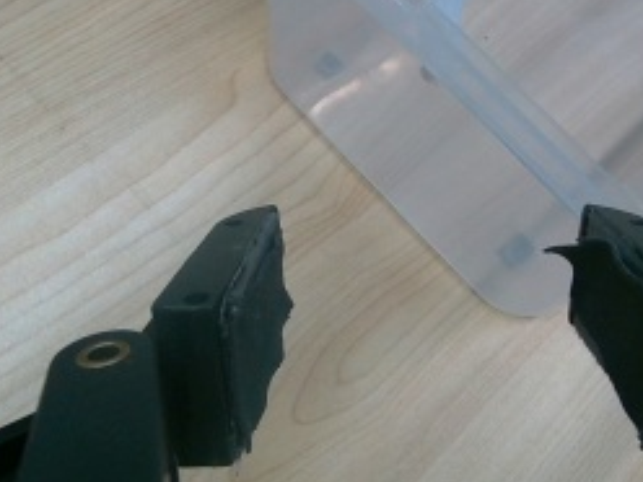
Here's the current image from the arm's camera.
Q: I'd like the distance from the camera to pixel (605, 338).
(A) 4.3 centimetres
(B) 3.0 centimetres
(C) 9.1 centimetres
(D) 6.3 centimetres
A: (C)
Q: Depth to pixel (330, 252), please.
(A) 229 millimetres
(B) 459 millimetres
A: (A)
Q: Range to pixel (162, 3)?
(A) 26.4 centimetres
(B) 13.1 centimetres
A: (A)
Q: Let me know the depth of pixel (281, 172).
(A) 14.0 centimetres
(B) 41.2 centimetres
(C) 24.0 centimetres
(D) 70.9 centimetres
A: (C)
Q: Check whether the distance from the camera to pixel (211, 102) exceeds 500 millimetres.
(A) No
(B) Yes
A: (A)
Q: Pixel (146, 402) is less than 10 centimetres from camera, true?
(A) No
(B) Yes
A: (B)
